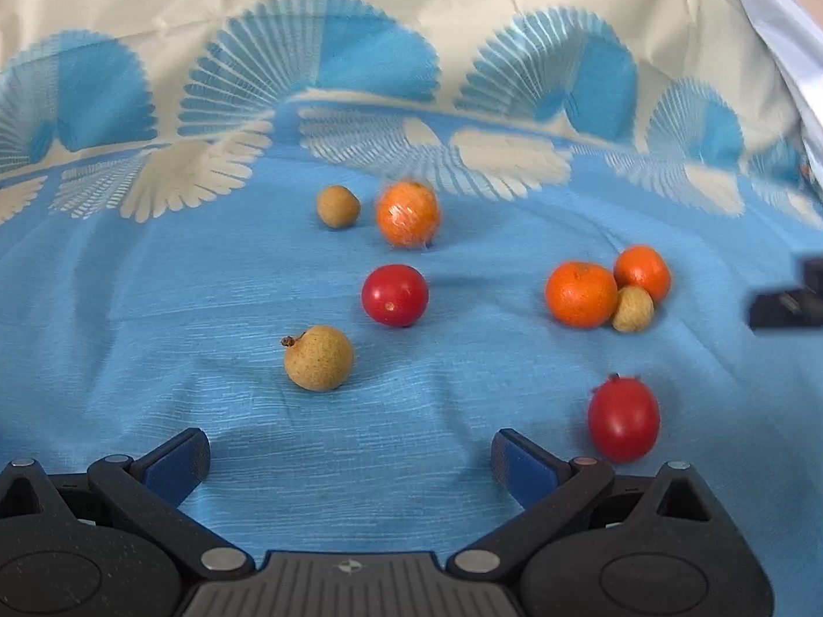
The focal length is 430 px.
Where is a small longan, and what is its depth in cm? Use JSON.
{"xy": [338, 207], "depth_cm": 25.9}
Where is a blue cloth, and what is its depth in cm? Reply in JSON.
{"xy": [75, 319], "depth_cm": 20.4}
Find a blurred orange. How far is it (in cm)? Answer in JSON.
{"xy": [408, 214], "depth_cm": 23.1}
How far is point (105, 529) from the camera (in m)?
0.060
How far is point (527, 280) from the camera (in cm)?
22.2
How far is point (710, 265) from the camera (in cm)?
23.0
